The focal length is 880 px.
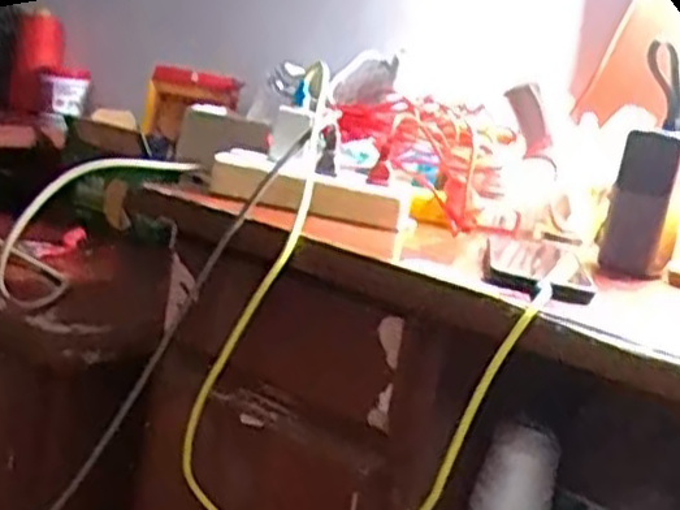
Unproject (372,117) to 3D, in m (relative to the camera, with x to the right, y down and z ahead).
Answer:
(0.036, -0.153, 0.979)

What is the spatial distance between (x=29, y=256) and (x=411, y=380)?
1.546ft

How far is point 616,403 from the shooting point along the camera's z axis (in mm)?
767

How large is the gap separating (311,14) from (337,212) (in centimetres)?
58.8

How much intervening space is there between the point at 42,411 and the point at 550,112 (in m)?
0.654

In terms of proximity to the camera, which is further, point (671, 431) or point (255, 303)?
point (671, 431)

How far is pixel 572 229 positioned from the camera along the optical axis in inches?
34.85

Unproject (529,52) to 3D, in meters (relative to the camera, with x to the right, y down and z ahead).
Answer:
(0.215, -0.229, 1.001)

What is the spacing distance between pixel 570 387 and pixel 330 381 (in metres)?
0.208

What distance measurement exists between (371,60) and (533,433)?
53.2 cm

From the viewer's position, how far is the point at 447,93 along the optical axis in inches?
40.54

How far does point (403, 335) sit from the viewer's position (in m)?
0.657

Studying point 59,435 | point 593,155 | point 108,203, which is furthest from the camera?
point 108,203

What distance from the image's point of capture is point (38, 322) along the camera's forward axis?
0.800m

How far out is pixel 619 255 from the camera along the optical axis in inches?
31.10

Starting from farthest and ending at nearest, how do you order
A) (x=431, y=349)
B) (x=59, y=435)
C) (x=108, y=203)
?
1. (x=108, y=203)
2. (x=59, y=435)
3. (x=431, y=349)

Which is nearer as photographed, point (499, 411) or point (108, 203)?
point (499, 411)

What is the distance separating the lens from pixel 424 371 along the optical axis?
26.37 inches

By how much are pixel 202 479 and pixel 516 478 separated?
273mm

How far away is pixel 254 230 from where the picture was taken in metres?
0.751

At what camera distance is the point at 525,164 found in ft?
3.115

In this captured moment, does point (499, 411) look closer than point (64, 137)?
Yes

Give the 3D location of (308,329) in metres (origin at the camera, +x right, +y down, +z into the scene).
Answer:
(-0.026, 0.061, 0.719)
